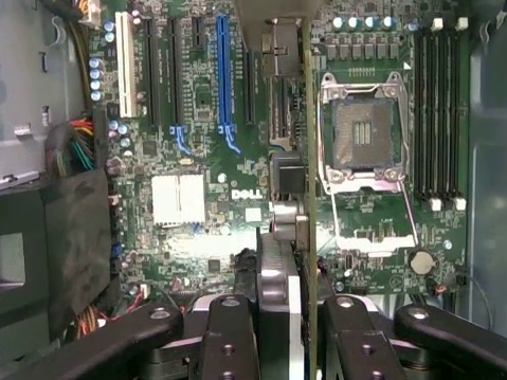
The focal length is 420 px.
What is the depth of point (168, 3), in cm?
34.9
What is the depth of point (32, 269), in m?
0.241
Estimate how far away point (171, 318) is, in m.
0.097
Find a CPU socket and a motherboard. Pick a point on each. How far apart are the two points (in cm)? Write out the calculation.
CPU socket: at (361, 131), depth ≈ 35.3 cm
Motherboard: at (187, 201), depth ≈ 35.3 cm
Offset in the image plane ≈ 15.8 cm
Depth offset = 35.3 − 35.3 = 0.0 cm
Total distance = √(offset in the image plane² + depth offset²) = √(15.8² + 0.0²) = 15.8 cm
